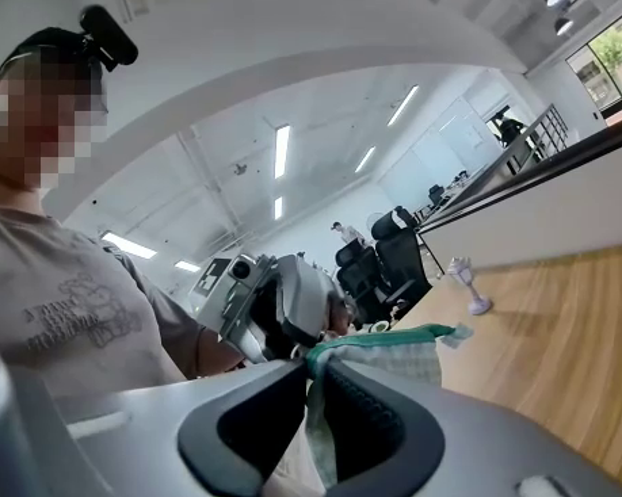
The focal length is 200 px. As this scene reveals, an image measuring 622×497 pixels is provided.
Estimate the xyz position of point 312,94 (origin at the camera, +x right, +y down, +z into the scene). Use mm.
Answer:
(1, -2775, 3223)

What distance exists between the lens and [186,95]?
2.610ft

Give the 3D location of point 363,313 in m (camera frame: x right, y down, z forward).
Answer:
(0.506, 0.623, 1.859)

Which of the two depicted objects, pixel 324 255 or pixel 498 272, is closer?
pixel 498 272

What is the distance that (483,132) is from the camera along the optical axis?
3.422 metres

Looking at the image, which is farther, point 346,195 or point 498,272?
point 346,195

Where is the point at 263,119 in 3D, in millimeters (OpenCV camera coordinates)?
(-811, -2182, 3151)

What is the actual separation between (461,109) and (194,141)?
18.022 ft

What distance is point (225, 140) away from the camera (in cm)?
302.5

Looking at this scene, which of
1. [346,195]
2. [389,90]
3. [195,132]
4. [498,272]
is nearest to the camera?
[498,272]

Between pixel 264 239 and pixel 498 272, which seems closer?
pixel 498 272

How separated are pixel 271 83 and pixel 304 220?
16.296 feet

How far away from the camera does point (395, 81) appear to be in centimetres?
392.3

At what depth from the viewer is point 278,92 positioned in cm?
280.3

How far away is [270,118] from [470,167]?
4.627 meters

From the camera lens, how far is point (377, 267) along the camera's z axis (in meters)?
1.924

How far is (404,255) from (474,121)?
4615 mm

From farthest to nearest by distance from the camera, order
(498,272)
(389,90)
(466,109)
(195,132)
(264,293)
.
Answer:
1. (389,90)
2. (466,109)
3. (195,132)
4. (498,272)
5. (264,293)

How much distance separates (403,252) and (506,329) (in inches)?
47.23

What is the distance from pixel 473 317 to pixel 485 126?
5.285 m

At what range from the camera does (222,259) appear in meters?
0.242

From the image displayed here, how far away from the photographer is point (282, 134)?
2588 millimetres

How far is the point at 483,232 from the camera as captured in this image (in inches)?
24.75
